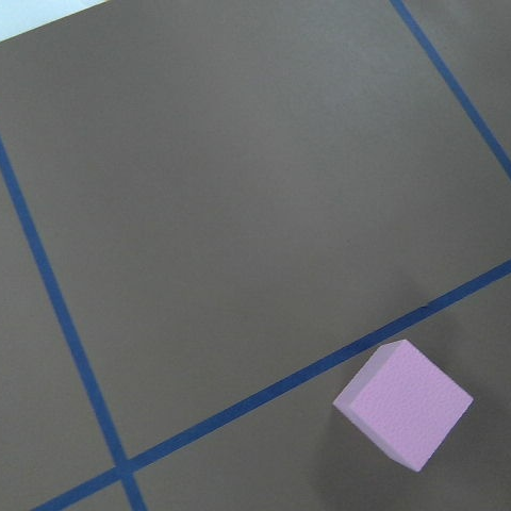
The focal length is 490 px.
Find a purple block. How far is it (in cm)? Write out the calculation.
Position in the image: (400, 399)
Endpoints: (363, 367), (443, 438)
Span in the image = √((443 − 363)² + (438 − 367)²) = 107 px
Actual span ≈ 7.4 cm
Depth = focal length × actual span / span in the image = 490 × 7.4 / 107 = 33.9 cm
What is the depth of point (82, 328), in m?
0.41
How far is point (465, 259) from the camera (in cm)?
43.5
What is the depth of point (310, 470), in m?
0.39
